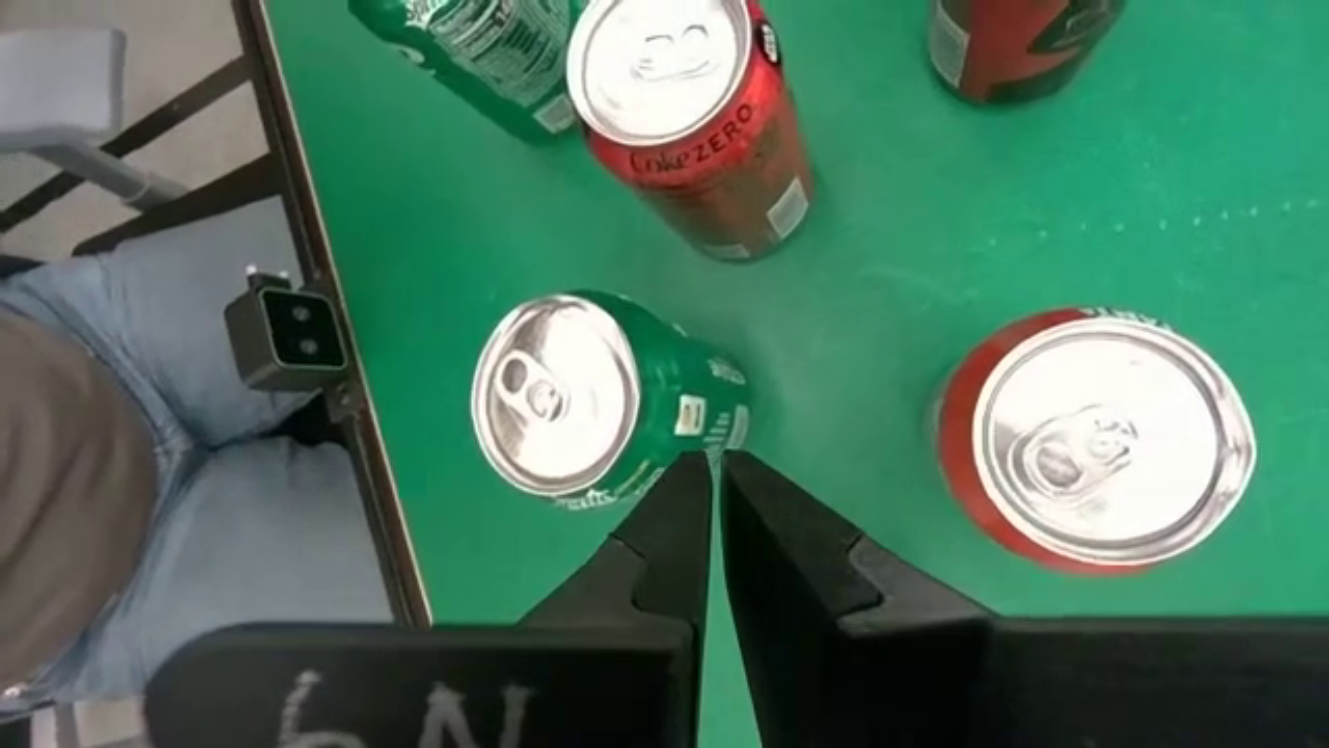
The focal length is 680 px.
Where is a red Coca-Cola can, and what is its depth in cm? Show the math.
Location: (675, 75)
Edge pixels: (592, 150), (792, 101)
Span in pixels = √((792 − 592)² + (150 − 101)²) = 206 px
True span ≈ 6.1 cm
Distance from the camera = focal length × true span ÷ span in pixels = 680 × 6.1 ÷ 206 = 20.1 cm
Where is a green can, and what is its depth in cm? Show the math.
Location: (607, 393)
Edge pixels: (558, 505), (653, 315)
Span in pixels = √((653 − 558)² + (505 − 315)²) = 212 px
True span ≈ 6.1 cm
Distance from the camera = focal length × true span ÷ span in pixels = 680 × 6.1 ÷ 212 = 19.6 cm
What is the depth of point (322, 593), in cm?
56.3
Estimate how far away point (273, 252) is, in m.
0.60
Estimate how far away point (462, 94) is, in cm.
28.6
